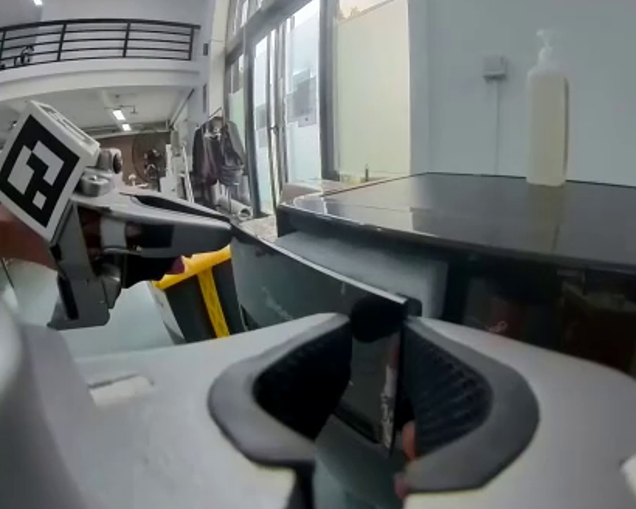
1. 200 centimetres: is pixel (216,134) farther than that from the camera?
yep
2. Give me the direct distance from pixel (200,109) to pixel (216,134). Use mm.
approximately 1418 millimetres
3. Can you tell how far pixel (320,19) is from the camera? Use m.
approximately 1.309 metres
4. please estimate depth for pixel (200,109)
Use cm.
approximately 334.2 centimetres
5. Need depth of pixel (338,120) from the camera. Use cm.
approximately 155.8 centimetres
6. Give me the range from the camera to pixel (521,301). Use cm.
approximately 10.1 centimetres
